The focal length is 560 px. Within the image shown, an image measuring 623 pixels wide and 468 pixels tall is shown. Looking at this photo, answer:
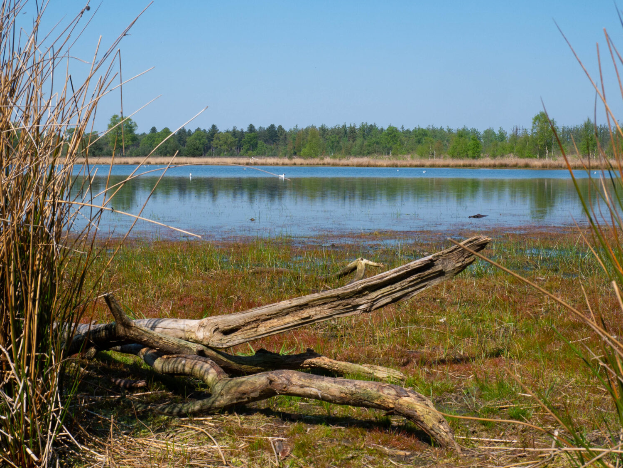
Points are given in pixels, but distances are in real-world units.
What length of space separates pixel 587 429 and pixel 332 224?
11.6 m

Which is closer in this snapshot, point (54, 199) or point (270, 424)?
point (54, 199)

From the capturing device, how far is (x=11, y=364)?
2121mm

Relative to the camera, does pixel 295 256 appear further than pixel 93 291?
Yes

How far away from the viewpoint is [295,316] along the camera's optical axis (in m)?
3.90

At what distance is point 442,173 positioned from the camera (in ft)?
179

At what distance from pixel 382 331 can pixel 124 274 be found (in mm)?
3662

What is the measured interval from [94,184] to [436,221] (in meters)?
10.5

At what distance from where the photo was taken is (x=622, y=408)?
5.86 feet

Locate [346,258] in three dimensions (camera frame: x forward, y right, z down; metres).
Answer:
(9.01, 0.55, 0.40)

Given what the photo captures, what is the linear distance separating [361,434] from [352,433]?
1.9 inches

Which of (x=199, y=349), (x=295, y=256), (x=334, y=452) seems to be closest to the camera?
(x=334, y=452)

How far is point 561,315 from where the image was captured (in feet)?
19.4

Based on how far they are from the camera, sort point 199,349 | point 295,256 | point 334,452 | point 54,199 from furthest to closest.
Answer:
point 295,256 → point 199,349 → point 334,452 → point 54,199

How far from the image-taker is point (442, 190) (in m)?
28.5

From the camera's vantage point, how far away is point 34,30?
2.39 m

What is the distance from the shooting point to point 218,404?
3202mm

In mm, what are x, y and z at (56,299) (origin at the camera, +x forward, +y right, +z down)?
(2443, -1143, 294)

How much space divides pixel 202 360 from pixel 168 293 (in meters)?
3.22

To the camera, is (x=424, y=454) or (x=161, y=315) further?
(x=161, y=315)

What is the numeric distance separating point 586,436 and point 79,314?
2730 mm

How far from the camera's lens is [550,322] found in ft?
17.9

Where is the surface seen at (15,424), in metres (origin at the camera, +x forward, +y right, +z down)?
(2.23, -1.21, 0.78)
